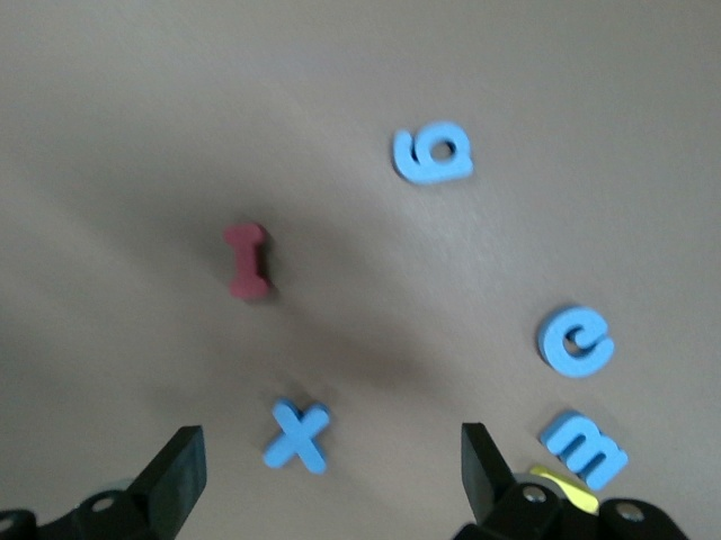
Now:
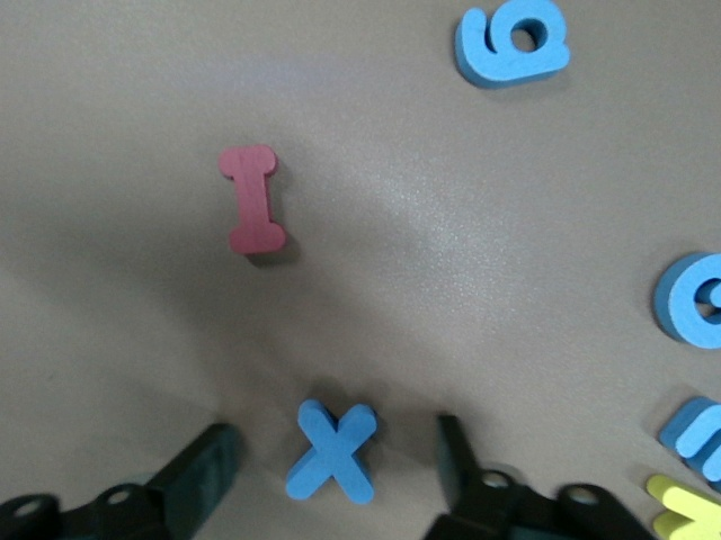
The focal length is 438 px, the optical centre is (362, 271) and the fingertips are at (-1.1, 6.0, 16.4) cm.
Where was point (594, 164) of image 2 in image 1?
[491, 242]
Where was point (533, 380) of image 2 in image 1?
[450, 394]
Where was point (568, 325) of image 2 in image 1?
[473, 356]
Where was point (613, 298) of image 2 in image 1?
[506, 338]
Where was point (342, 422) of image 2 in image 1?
[305, 416]
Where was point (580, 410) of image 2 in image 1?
[482, 416]
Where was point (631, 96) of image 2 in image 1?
[519, 195]
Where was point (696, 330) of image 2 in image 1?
[564, 363]
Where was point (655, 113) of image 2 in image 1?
[536, 208]
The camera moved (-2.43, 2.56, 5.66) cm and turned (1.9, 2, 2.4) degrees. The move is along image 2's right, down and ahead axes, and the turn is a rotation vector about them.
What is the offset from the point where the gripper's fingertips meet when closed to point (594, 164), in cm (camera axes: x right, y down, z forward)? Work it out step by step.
In image 1: (491, 242)
Lens distortion: small
Without the rotation = (491, 242) rotated by (-1.9, -2, -2.4) degrees = (473, 252)
Shift in x = 473 - 594 = -121 px
Pixels from centre = 473 - 362 = 111 px
Depth = (focal length × move right - pixels from centre × move ahead) / shift = (438 × (-2.43) - 111 × 5.66) / (-121) = (-1064.34 - 628.26) / (-121) = -1692.6 / (-121) = 14.0 cm
Right of the camera = (x - centre x) × depth / focal length = (594 - 362) × 14.0 / 438 = 7.4 cm
Down from the camera = (y - centre y) × depth / focal length = (164 - 271) × 14.0 / 438 = -3.4 cm
From the fingertips = (right, down, depth) - fingertips = (7.4, -3.4, 14.0) - (-1.1, 6.0, 16.4) = (8.5, -9.4, -2.4) cm
Between the fingers? no
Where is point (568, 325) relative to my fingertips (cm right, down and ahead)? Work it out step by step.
In image 1: (473, 356)
Lens distortion: small
Without the rotation = (473, 356) rotated by (-1.9, -2, -2.4) degrees = (461, 366)
Shift in x = 461 - 568 = -107 px
Pixels from centre = 461 - 362 = 99 px
Depth = (focal length × move right - pixels from centre × move ahead) / shift = (438 × (-2.43) - 99 × 5.66) / (-107) = (-1064.34 - 560.34) / (-107) = -1624.68 / (-107) = 15.2 cm
Right of the camera = (x - centre x) × depth / focal length = (568 - 362) × 15.2 / 438 = 7.1 cm
Down from the camera = (y - centre y) × depth / focal length = (325 - 271) × 15.2 / 438 = 1.9 cm
From the fingertips = (right, down, depth) - fingertips = (7.1, 1.9, 15.2) - (-1.1, 6.0, 16.4) = (8.2, -4.1, -1.2) cm
Between the fingers? no
